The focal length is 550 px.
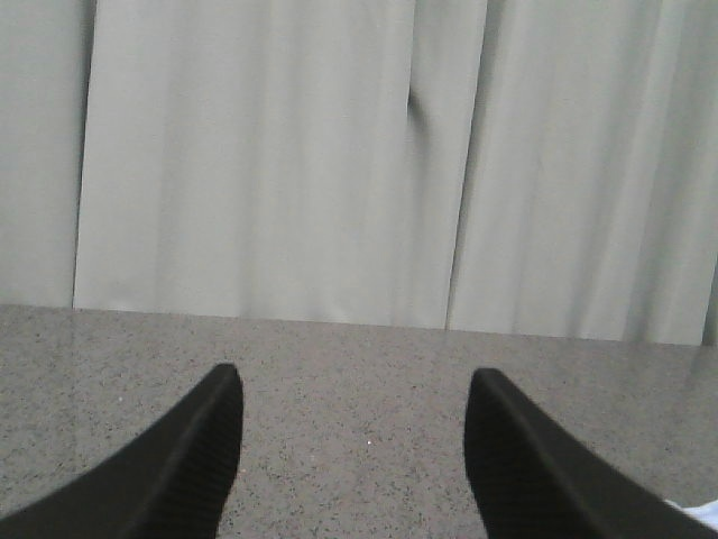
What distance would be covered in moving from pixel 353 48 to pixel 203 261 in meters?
0.285

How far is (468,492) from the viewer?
39.5 cm

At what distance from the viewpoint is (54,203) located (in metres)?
0.567

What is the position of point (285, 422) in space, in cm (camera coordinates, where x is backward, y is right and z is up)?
(-44.7, -6.0, -14.1)

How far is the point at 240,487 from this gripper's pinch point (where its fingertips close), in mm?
288

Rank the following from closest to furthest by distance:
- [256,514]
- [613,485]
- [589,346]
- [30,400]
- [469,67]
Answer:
[613,485] < [256,514] < [30,400] < [469,67] < [589,346]

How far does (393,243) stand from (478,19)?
0.265m

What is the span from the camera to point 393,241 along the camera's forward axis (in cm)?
65.8

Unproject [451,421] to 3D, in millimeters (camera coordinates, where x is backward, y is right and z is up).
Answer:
(-486, 81, -153)

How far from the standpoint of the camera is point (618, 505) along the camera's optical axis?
0.069 m

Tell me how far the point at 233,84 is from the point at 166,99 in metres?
0.070

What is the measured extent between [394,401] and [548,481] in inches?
17.40

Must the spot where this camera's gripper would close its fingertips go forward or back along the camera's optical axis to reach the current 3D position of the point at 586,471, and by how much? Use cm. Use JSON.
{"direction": "back", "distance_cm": 3.9}

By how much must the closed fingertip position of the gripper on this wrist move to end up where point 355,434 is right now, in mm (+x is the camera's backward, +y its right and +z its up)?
(-329, -3, -117)

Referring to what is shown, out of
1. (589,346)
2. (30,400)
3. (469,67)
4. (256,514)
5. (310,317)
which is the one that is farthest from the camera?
(589,346)

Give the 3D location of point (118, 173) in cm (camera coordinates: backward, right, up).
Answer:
(-56.4, -24.4, 7.5)

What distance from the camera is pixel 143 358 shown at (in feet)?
1.690

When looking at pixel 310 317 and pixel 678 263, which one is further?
pixel 678 263

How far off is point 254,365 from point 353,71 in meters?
0.330

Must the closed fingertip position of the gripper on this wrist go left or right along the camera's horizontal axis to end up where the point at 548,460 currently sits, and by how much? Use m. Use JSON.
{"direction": "right", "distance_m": 0.027}

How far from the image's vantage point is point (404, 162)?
653mm

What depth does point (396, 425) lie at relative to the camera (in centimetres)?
46.7

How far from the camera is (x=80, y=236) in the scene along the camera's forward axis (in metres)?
0.579

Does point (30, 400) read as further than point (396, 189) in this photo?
No

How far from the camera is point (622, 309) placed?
0.749m

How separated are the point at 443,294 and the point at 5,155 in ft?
1.625

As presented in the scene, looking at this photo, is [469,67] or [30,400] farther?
[469,67]
